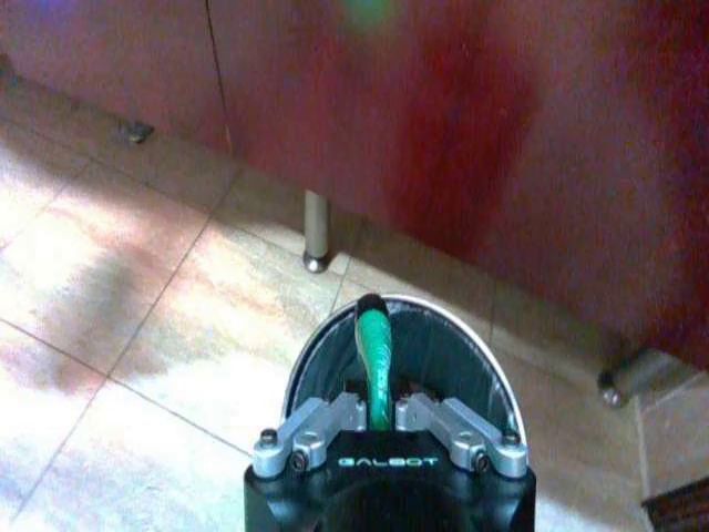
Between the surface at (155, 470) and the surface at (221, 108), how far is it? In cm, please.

About 42.2 cm

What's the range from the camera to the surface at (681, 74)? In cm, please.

About 33.2 cm

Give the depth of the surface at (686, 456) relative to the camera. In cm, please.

About 55.6 cm

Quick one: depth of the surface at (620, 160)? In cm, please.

About 38.9 cm

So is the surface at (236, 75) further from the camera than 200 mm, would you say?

Yes

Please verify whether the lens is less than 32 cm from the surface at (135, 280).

No

